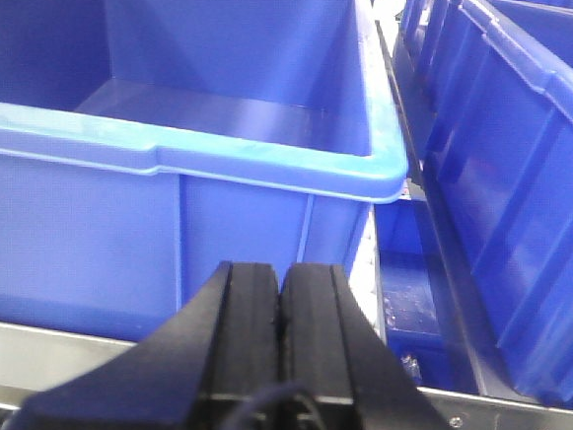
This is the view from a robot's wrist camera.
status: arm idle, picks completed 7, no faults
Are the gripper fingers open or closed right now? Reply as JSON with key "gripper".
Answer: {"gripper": "closed"}
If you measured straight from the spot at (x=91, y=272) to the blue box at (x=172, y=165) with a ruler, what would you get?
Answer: approximately 111 mm
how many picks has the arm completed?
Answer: 7 picks
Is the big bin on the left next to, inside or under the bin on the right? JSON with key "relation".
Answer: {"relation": "next to"}
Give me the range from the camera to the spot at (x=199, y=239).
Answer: approximately 271 mm
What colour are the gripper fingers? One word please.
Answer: Black
